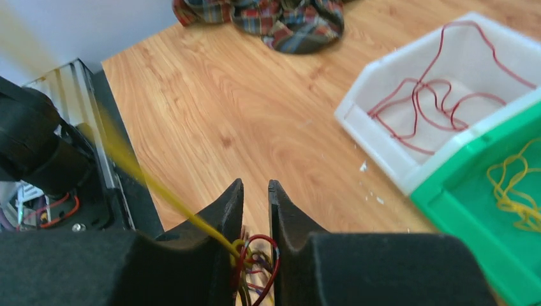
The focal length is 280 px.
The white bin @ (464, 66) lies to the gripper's right.
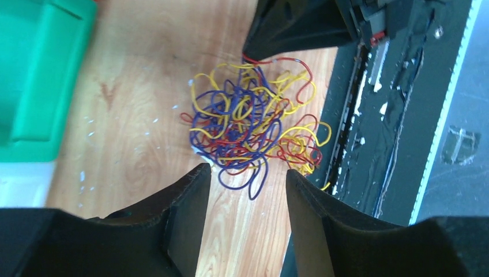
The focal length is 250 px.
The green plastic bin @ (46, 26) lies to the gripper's left.
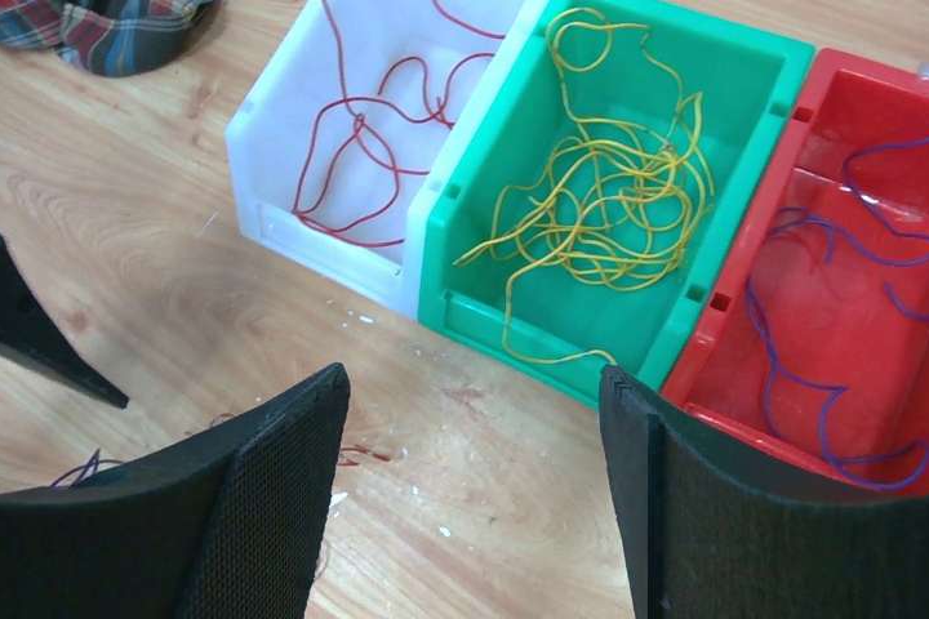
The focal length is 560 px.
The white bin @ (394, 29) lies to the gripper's left.
